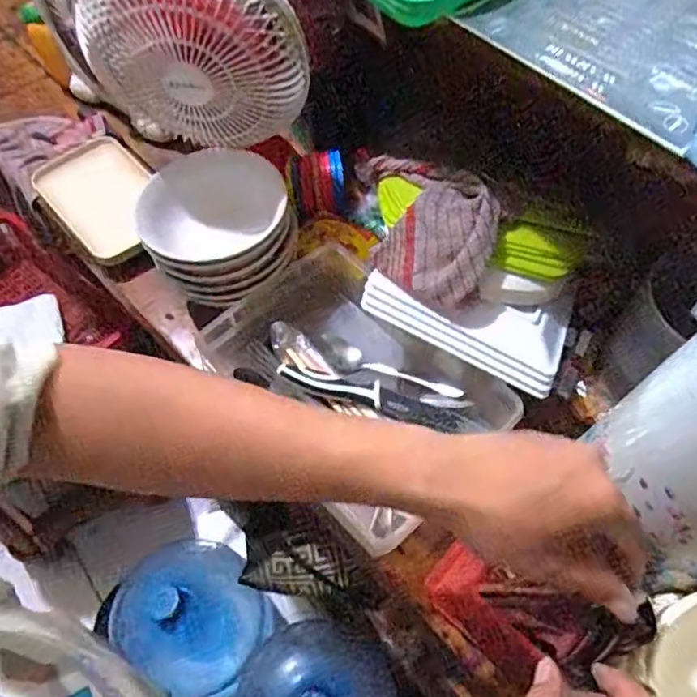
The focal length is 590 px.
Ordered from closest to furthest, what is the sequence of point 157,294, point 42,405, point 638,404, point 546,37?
point 42,405, point 638,404, point 546,37, point 157,294

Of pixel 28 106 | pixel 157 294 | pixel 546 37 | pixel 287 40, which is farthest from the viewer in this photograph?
pixel 28 106

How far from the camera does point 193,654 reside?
1043 mm

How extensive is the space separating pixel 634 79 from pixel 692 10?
0.12 metres

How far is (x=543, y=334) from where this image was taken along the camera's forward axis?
558mm

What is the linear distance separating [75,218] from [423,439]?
2.365 feet

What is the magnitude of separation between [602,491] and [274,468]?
0.576 feet

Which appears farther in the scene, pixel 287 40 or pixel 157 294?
pixel 157 294

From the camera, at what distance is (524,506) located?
0.31 m

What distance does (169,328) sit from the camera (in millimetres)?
703

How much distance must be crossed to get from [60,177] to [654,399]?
0.79 metres

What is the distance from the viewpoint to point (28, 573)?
134.3cm

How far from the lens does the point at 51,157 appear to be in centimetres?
81.2

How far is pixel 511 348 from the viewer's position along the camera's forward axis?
1.818 feet

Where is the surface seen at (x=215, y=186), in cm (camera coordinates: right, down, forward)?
(-14.7, -17.9, 65.4)

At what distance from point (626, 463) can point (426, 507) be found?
178mm

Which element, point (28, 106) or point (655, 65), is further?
point (28, 106)

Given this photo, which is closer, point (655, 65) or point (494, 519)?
point (494, 519)

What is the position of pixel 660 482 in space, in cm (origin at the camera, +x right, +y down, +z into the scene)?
(20.2, 8.7, 38.3)

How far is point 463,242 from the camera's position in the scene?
53.7 cm

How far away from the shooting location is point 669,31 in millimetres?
483

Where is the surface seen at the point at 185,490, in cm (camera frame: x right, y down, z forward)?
(-9.4, 8.2, 34.0)

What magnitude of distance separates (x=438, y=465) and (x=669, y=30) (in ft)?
1.38
